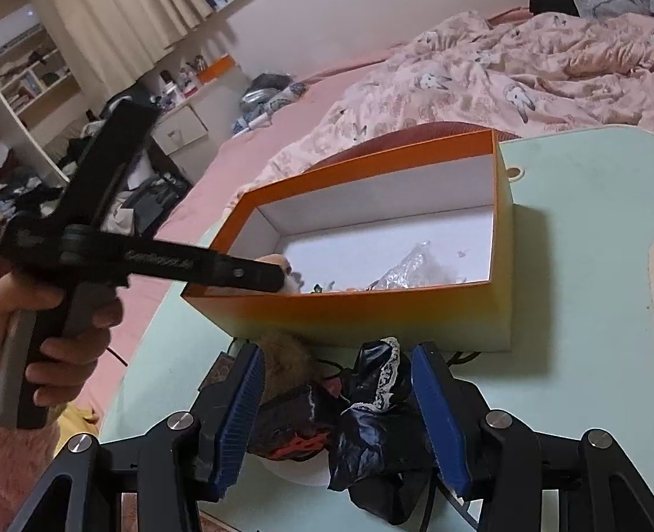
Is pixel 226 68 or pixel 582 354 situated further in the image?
pixel 226 68

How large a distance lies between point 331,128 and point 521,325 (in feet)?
2.457

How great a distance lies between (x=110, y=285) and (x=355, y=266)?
0.632 ft

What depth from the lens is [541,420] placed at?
0.145m

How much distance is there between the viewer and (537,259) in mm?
206

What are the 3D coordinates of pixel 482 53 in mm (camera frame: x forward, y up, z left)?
(780, 580, -421)

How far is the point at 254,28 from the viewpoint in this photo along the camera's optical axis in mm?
1402

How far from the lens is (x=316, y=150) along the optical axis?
0.811 m

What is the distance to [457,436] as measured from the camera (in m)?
0.071

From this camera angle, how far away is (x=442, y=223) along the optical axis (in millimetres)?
275

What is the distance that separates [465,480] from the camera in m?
0.062

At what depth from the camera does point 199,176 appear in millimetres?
1713

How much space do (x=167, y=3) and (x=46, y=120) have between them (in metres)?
1.291

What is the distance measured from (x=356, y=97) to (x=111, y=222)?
4.817 ft

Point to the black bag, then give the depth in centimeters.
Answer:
(378, 422), 15.3 centimeters

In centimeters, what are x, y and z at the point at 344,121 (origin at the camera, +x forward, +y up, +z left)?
(80.1, 34.4, -4.0)

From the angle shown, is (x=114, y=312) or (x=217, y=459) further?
(x=114, y=312)

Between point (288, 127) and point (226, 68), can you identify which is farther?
point (226, 68)
